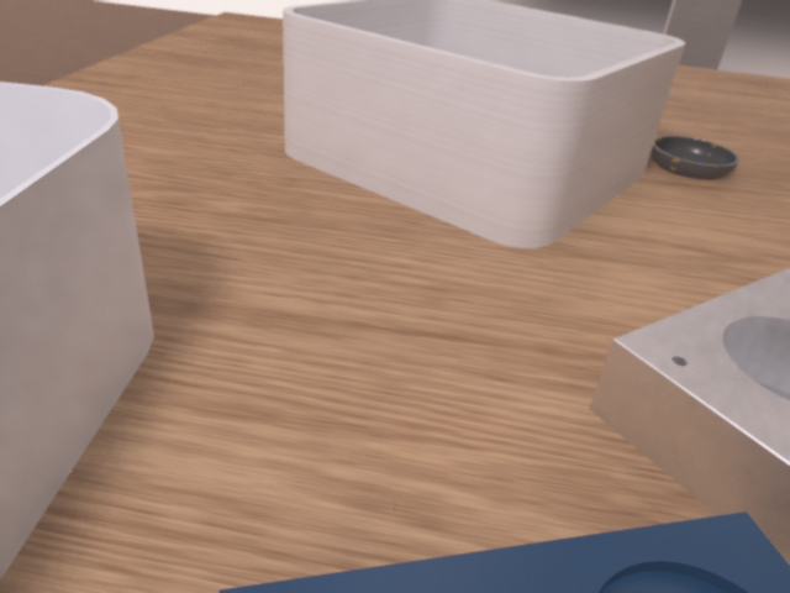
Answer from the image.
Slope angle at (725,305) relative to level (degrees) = 0°
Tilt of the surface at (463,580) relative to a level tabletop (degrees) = 0°
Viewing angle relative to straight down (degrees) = 57°
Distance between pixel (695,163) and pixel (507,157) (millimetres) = 189 millimeters
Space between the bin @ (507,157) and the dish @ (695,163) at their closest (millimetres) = 11 millimeters
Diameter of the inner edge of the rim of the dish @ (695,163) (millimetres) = 55 millimeters
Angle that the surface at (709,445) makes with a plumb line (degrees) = 0°
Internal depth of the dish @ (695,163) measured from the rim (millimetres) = 9 millimeters
